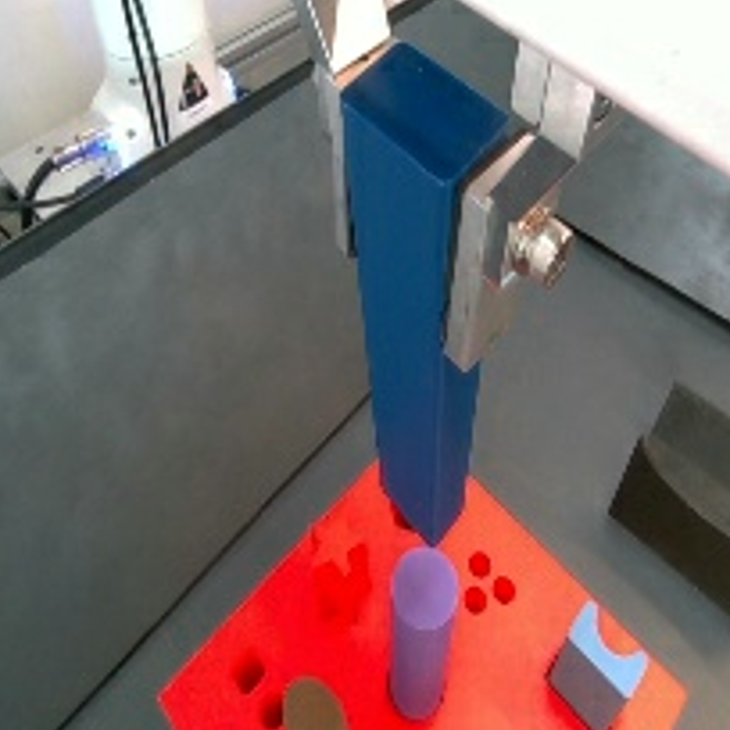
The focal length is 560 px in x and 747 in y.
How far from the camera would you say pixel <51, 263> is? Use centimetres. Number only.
38.9

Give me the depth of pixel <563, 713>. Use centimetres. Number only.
32.4

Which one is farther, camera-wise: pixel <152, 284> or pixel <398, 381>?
pixel <152, 284>

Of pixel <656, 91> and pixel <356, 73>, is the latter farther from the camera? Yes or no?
Yes

